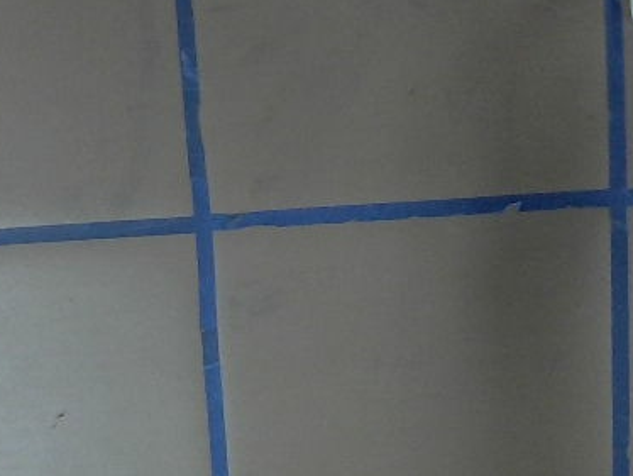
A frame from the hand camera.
Estimate, in the real 3D scene, the distance from pixel (34, 388) to pixel (449, 49). In cm, please. Answer: 31.1
How much distance separates the camera from pixel (449, 49), in cm? Answer: 45.6
Is the gap between the camera and pixel (632, 136) smaller than 20 centimeters? (yes/no) Answer: No
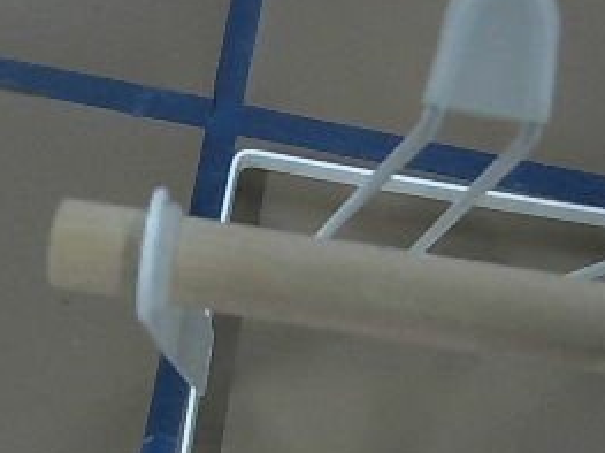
Estimate, in the real 3D scene, the distance from pixel (86, 102) to pixel (348, 3). In cm, please. Answer: 8.9
How much distance separates the camera from pixel (256, 304), in cm? Answer: 15.4
Is the gap between the camera and pixel (86, 102) smaller than 20 centimeters? (yes/no) Answer: No
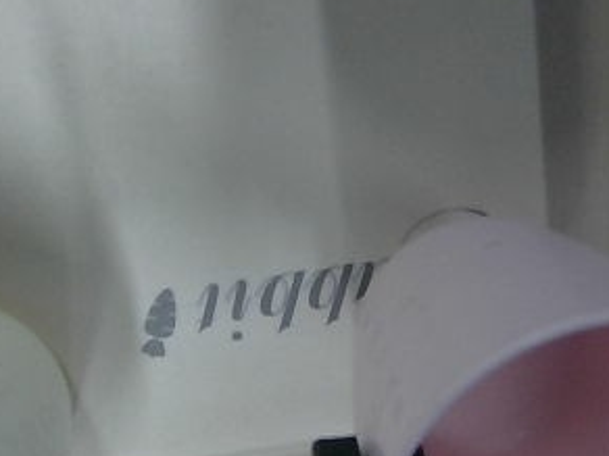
Estimate, in the real 3D scene, the distance from pixel (434, 371) to pixel (386, 63). In cm, please. Answer: 10.9
How much distance separates the camera from pixel (386, 63), in cm? Answer: 23.7
Is the gap between the camera and pixel (36, 194) smaller than 14 centimeters? (yes/no) Answer: No
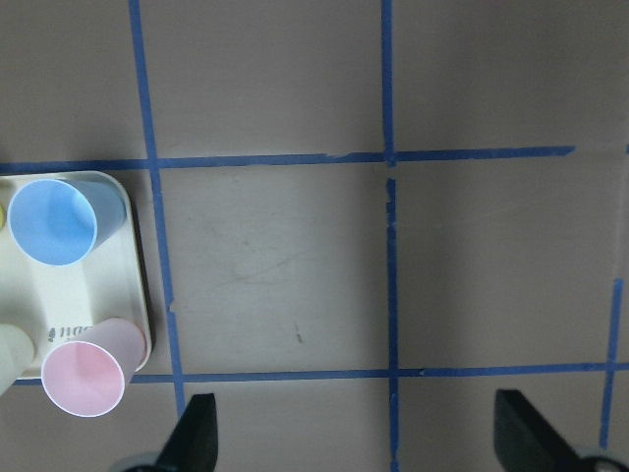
Estimate, in the real 3D scene, the distance from pixel (510, 170) to pixel (383, 110). In cm, please. Answer: 13.8
How much distance separates the camera from pixel (223, 94), in cm? Answer: 41.8
Is the gap between the camera and pixel (510, 170) smaller than 100 centimeters? (yes/no) Answer: Yes
